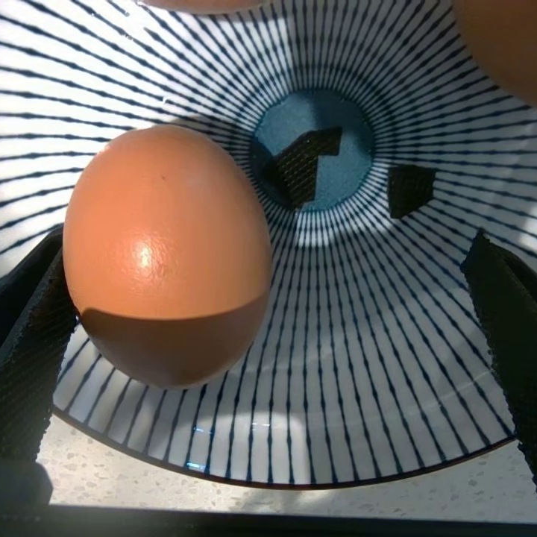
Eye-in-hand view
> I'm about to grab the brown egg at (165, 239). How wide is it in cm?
4.0 centimetres
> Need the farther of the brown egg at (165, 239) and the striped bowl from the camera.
the striped bowl
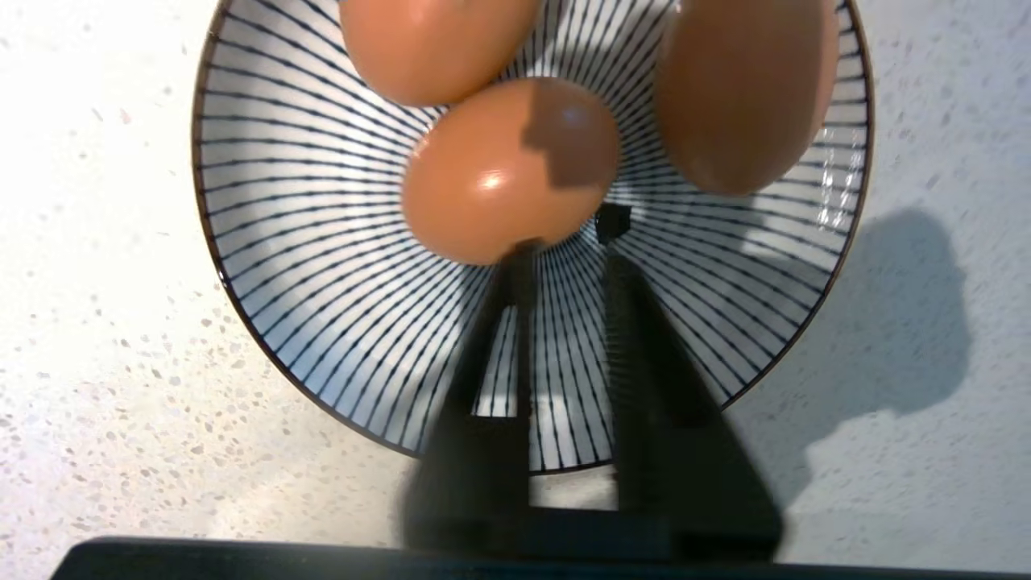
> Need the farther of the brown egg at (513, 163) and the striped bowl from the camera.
the striped bowl
